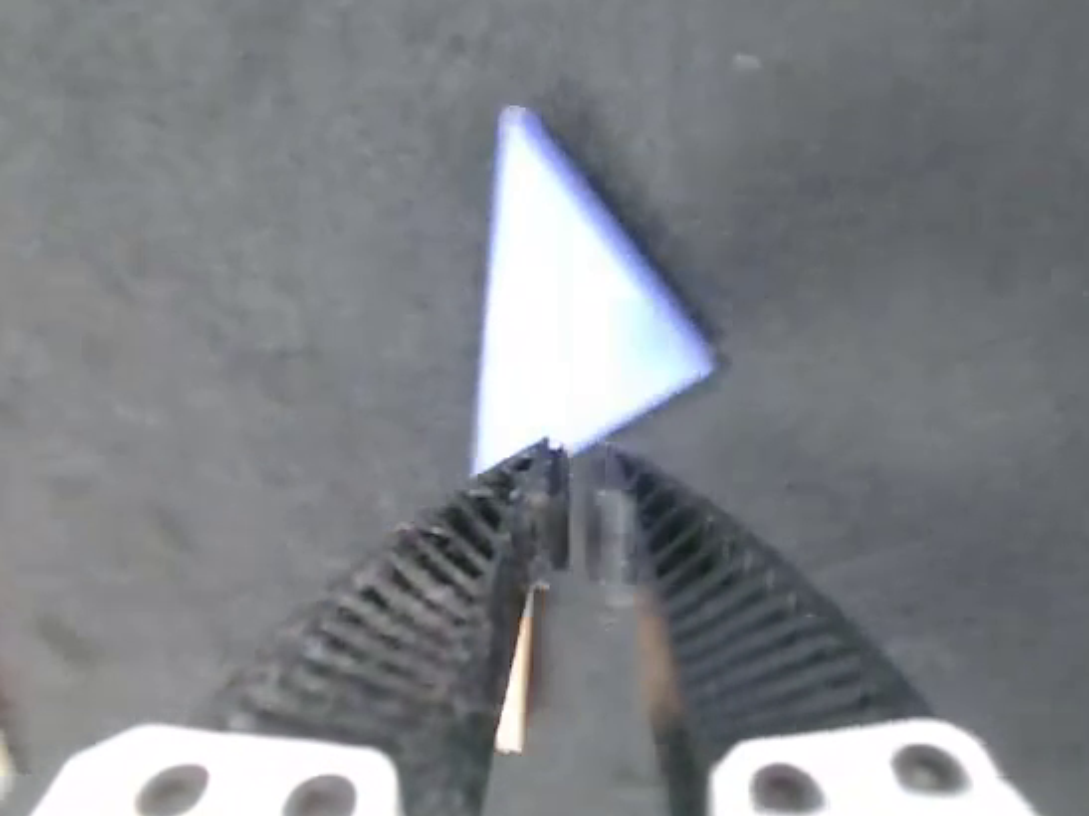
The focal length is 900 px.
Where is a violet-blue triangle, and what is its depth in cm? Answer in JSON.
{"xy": [578, 303], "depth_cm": 14.9}
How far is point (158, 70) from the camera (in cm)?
13.7
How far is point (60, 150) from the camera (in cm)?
14.3
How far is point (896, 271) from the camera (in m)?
0.147
